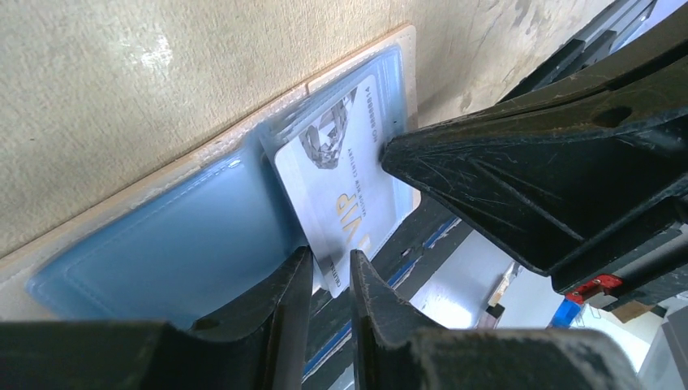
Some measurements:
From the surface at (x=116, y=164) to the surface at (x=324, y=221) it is 7.6 centimetres.
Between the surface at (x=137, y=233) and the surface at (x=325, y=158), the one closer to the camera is the surface at (x=137, y=233).
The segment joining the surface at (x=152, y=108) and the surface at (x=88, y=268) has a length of 4.5 centimetres.
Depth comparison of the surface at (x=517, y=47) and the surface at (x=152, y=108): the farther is the surface at (x=517, y=47).
